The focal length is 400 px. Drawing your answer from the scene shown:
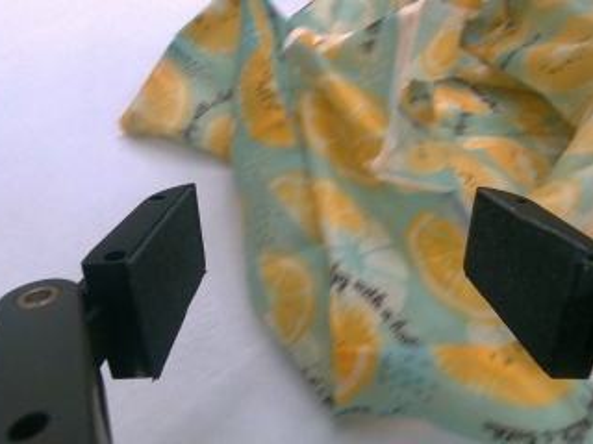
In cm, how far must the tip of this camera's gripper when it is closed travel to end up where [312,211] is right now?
4.0

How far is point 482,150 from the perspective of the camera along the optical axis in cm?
19.6

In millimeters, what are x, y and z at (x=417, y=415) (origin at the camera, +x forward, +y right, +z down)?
(116, 36, 57)

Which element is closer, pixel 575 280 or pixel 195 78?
pixel 575 280

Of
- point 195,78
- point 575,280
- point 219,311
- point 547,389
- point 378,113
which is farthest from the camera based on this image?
point 195,78

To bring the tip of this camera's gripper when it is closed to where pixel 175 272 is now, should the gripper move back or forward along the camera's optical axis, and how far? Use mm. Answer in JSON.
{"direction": "back", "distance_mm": 19}

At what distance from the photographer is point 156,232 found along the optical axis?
80mm

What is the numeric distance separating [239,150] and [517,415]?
0.437 feet

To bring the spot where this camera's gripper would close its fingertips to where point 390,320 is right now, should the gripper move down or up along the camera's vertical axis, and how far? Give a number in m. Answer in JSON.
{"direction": "down", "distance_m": 0.035}

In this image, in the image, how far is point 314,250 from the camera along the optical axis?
0.471 ft

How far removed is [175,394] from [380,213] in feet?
0.32

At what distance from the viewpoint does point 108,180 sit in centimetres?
20.0

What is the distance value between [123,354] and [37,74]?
0.24 m

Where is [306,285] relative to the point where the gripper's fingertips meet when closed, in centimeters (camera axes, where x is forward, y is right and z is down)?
(3.2, -0.4, 2.7)

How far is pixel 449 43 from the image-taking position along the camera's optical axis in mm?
160

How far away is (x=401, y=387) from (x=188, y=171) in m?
0.14

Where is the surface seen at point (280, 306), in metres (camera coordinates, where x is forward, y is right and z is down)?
(0.144, -0.006, 0.030)

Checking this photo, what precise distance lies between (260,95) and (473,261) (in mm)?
109

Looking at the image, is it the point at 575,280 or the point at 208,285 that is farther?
the point at 208,285

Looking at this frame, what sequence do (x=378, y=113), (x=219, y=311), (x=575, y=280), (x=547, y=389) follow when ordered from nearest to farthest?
(x=575, y=280) → (x=547, y=389) → (x=378, y=113) → (x=219, y=311)

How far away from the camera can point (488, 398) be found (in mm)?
112

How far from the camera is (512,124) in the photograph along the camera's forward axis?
234mm

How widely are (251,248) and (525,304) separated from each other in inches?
3.78

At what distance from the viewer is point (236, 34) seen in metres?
0.20

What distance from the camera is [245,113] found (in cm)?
17.0

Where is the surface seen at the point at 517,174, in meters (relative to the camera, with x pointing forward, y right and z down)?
(0.185, 0.104, -0.022)

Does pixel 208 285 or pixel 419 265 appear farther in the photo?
pixel 208 285
